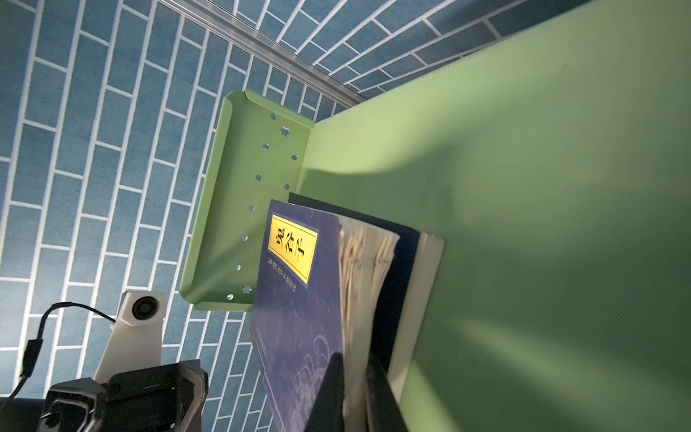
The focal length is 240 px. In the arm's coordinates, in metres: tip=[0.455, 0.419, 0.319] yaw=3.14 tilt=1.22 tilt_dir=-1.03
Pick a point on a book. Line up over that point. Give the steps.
Book: pixel (329, 257)
Where the gripper would land: (398, 363)
Error right in the image ≈ -0.002 m
Error up in the image ≈ 0.040 m
Image right, in the arm's axes = (cos(yaw), sin(yaw)) = (cos(3.14), sin(3.14)) = (-1.000, 0.002)
Image up, in the arm's axes = (-sin(yaw), cos(yaw)) = (-0.002, -1.000)
Move = error right × image right + error up × image up = -0.002 × (-1.000, 0.002) + 0.040 × (-0.002, -1.000) = (0.002, -0.040) m
Goal = tip + move = (0.455, 0.419) + (0.002, -0.040) = (0.457, 0.379) m
Length of the move = √(0.002² + (-0.040)²) = 0.040 m
Lined up before the move (within 0.02 m)? 0.040 ≥ 0.02, so no
